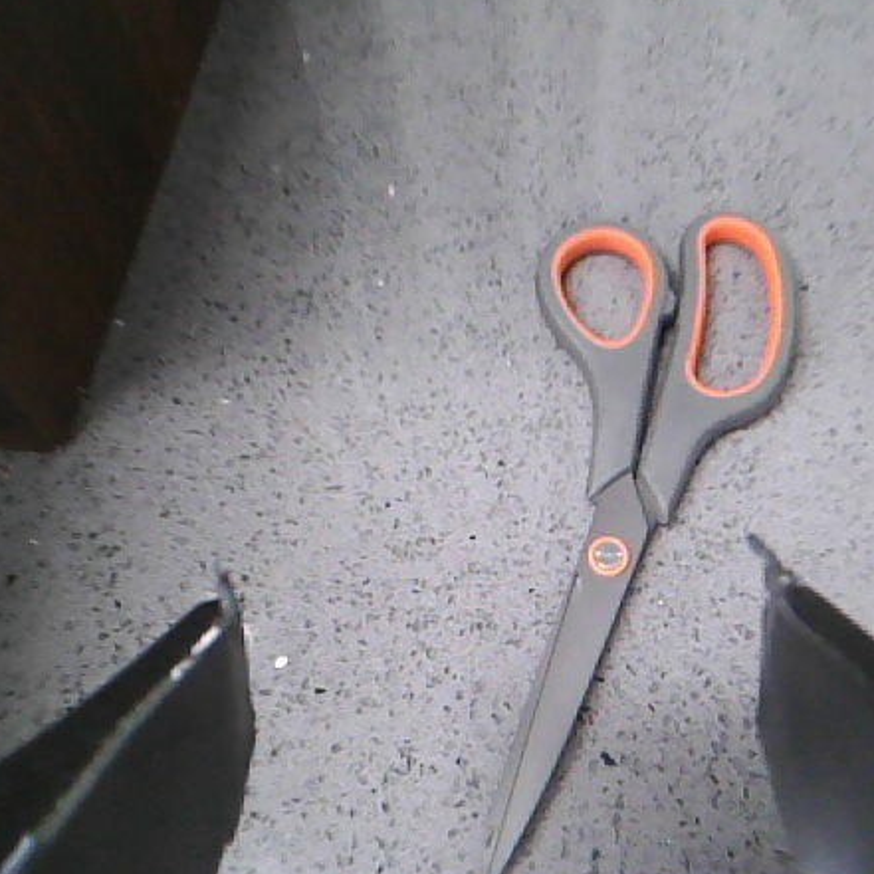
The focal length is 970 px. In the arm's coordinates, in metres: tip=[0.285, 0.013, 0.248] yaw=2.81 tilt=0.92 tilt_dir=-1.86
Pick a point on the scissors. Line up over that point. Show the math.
Scissors: pixel (641, 472)
Going straight down, the gripper lands at: (546, 827)
Error right in the image ≈ 0.031 m
Error up in the image ≈ 0.085 m
Image right, in the arm's axes = (cos(yaw), sin(yaw)) = (cos(2.81), sin(2.81)) = (-0.946, 0.326)
Image up, in the arm's axes = (-sin(yaw), cos(yaw)) = (-0.326, -0.946)
Move = error right * image right + error up * image up = 0.031 * (-0.946, 0.326) + 0.085 * (-0.326, -0.946) = (-0.057, -0.070) m
Goal = tip + move = (0.285, 0.013) + (-0.057, -0.070) = (0.228, -0.057) m
Distance to move = sqrt((-0.057)^2 + (-0.070)^2) = 0.090 m
Lined up already (within 0.02 m)? 0.090 >= 0.02, so no
